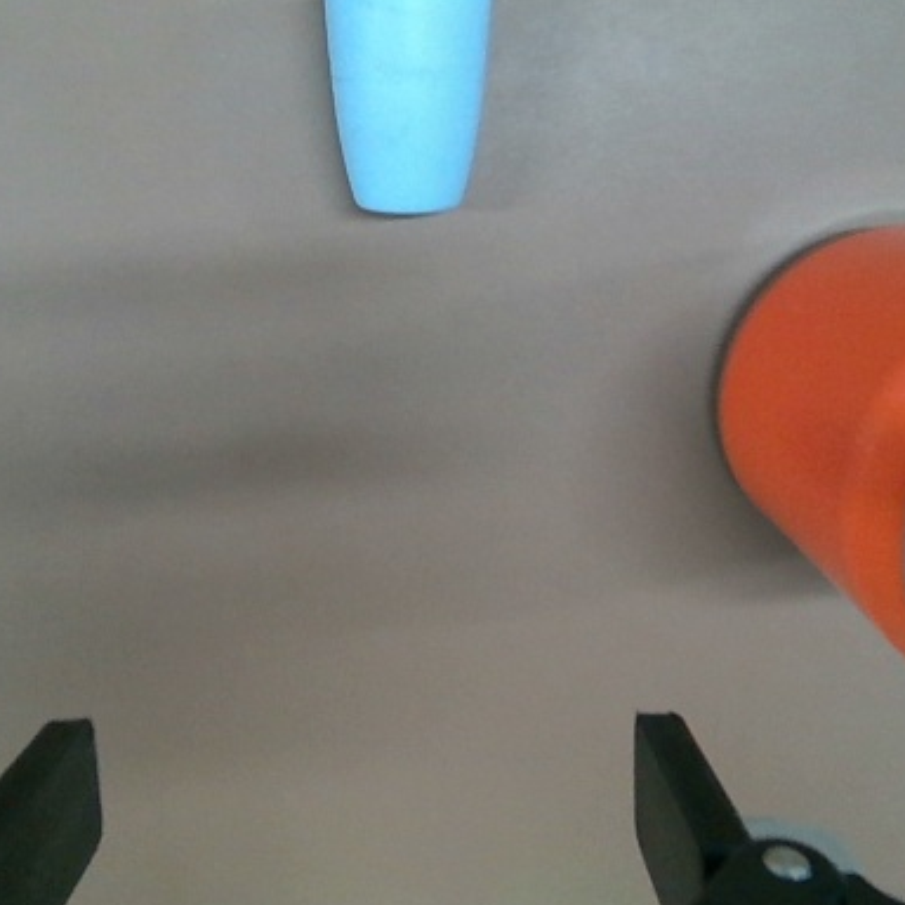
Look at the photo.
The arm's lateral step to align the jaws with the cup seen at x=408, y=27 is 5 mm to the right.
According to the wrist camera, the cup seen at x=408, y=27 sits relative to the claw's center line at 190 mm up.
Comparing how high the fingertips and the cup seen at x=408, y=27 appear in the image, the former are lower.
